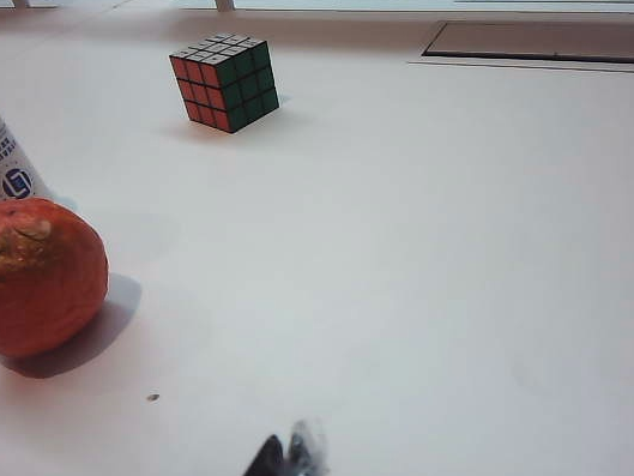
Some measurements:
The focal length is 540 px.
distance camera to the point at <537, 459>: 8.0 inches
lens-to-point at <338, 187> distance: 14.5 inches
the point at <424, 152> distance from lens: 15.3 inches
